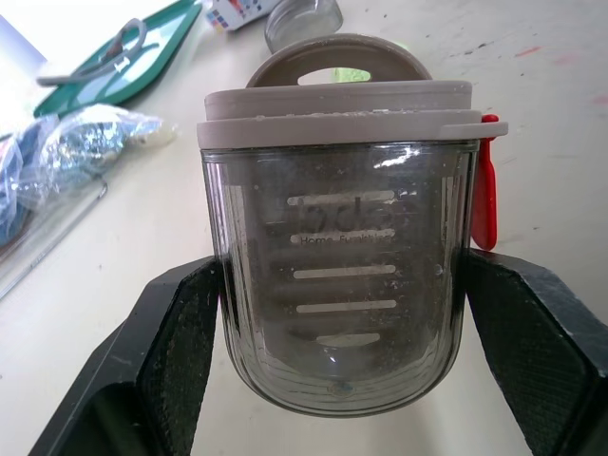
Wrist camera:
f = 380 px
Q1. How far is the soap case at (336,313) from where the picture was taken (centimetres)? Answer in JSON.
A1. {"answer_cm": 9.2}

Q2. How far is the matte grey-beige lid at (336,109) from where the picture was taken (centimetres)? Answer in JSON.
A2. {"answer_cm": 8.0}

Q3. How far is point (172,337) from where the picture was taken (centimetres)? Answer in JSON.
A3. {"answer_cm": 6.7}

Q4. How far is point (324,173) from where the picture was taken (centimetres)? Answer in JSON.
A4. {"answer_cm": 8.2}

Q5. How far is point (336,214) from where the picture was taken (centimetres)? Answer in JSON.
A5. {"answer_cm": 8.5}

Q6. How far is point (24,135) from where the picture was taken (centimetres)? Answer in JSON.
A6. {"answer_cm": 38.6}

